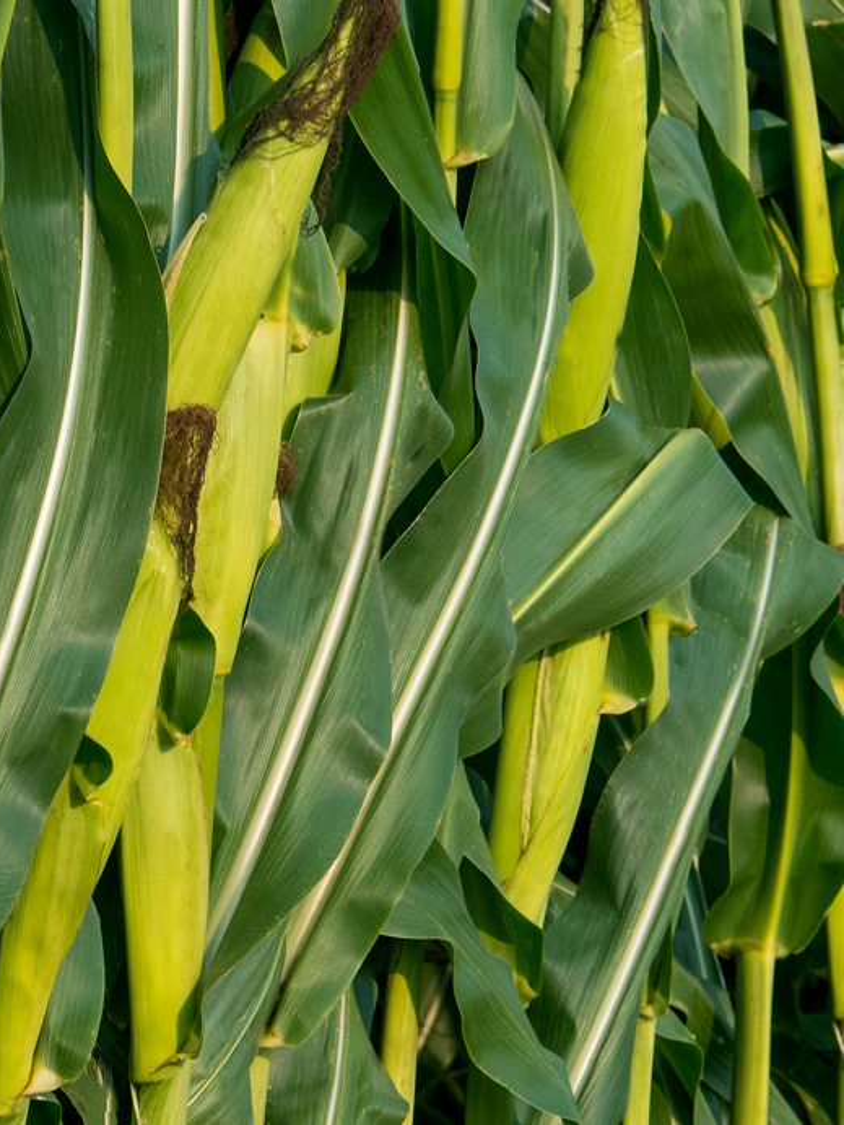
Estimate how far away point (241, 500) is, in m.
3.502
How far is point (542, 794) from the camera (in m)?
3.685
